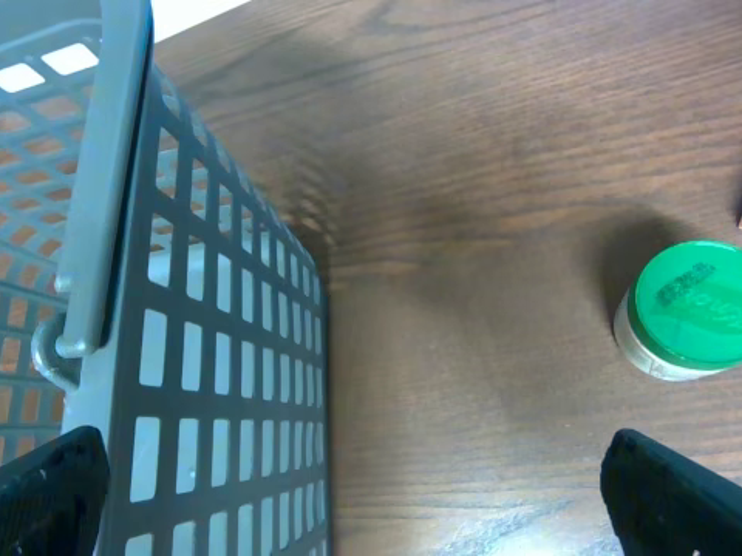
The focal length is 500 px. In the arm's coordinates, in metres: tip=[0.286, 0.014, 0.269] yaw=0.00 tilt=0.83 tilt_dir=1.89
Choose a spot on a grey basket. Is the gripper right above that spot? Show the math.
Grey basket: at (144, 226)
Where the gripper would land: (481, 448)
Error right in the picture: about -0.081 m
Error up in the picture: about 0.068 m
Picture right, in the arm's axes = (cos(yaw), sin(yaw)) = (cos(0.00), sin(0.00)) = (1.000, 0.000)
Picture up, in the arm's axes = (-sin(yaw), cos(yaw)) = (0.000, 1.000)
Move = error right * picture right + error up * picture up = -0.081 * (1.000, 0.000) + 0.068 * (0.000, 1.000) = (-0.081, 0.068) m
Goal = tip + move = (0.286, 0.014) + (-0.081, 0.068) = (0.205, 0.082) m
Distance to move = sqrt((-0.081)^2 + 0.068^2) = 0.106 m
Lined up (within 0.02 m)? 0.106 >= 0.02, so no
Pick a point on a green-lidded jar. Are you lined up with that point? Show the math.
Green-lidded jar: at (701, 311)
Where the gripper would land: (481, 448)
Error right in the picture: about 0.120 m
Error up in the picture: about 0.067 m
Picture right, in the arm's axes = (cos(yaw), sin(yaw)) = (cos(0.00), sin(0.00)) = (1.000, 0.000)
Picture up, in the arm's axes = (-sin(yaw), cos(yaw)) = (0.000, 1.000)
Move = error right * picture right + error up * picture up = 0.120 * (1.000, 0.000) + 0.067 * (0.000, 1.000) = (0.120, 0.067) m
Goal = tip + move = (0.286, 0.014) + (0.120, 0.067) = (0.406, 0.081) m
Distance to move = sqrt(0.120^2 + 0.067^2) = 0.137 m
Lined up (within 0.02 m)? 0.137 >= 0.02, so no
